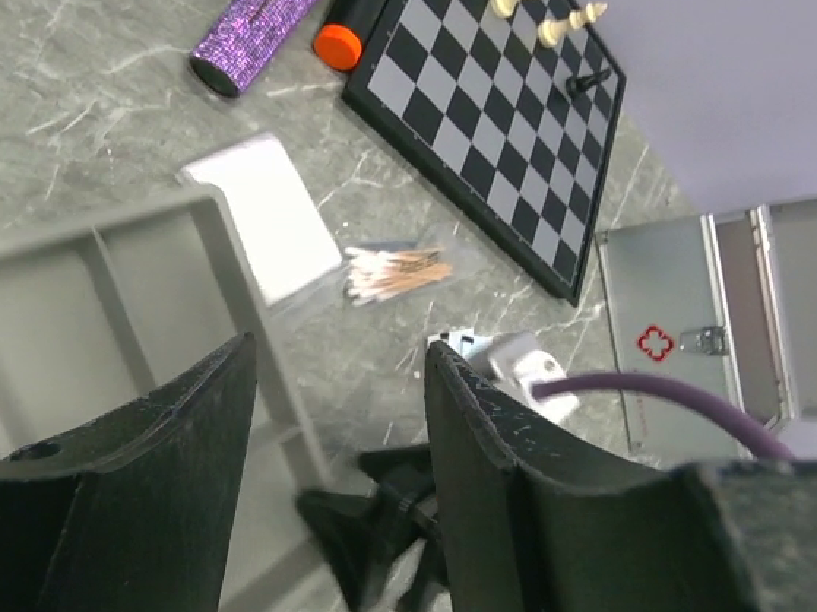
[INFO] distance, fingertips to the grey divided tray at pixel (29, 294): 20.2 cm
